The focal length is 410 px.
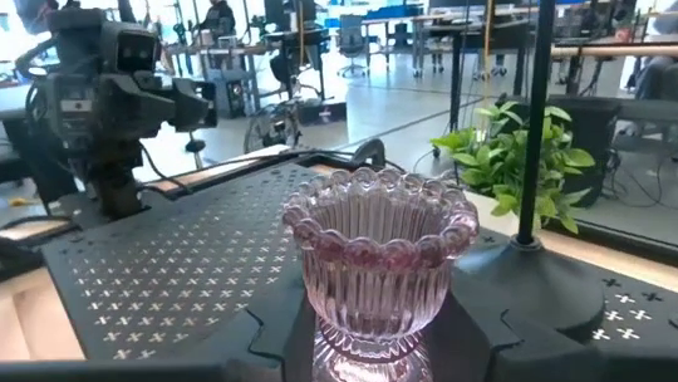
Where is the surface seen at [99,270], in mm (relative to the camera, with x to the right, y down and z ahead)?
(-146, 49, 241)

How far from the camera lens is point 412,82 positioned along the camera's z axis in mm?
5525

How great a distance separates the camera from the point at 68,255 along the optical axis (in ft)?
0.85

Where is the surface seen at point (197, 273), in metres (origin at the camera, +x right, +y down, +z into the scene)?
(-0.082, 0.048, 0.232)

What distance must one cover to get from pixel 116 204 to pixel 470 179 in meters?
0.47

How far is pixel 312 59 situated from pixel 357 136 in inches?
56.91

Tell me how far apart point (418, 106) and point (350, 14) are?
4.847 feet

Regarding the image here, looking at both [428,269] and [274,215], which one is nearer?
[428,269]

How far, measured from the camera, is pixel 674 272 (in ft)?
1.41

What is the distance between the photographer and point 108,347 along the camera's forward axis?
0.18 m

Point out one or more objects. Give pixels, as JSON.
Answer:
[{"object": "pink glass cup", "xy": [379, 260]}]

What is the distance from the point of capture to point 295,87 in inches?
189.18

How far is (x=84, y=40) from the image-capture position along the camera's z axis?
0.44m

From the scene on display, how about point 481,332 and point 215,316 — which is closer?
point 481,332

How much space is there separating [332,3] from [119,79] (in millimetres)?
5234

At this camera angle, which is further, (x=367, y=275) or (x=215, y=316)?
(x=215, y=316)

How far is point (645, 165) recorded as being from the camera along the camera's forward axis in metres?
2.79

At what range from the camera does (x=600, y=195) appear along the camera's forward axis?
246.3 centimetres
